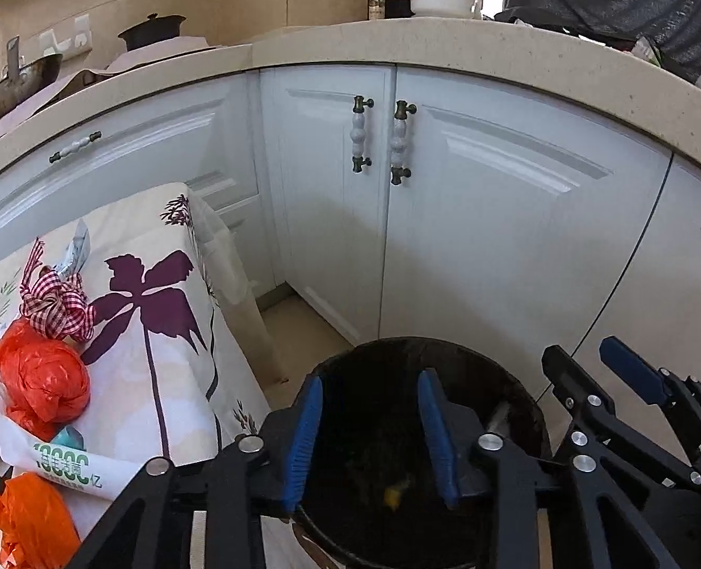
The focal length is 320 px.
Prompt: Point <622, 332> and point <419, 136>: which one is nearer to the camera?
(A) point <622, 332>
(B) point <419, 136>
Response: A

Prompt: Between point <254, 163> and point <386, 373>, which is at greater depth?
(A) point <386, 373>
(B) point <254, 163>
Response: B

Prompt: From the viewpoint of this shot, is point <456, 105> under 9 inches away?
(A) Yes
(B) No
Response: B

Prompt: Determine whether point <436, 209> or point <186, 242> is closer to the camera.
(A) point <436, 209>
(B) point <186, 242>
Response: B

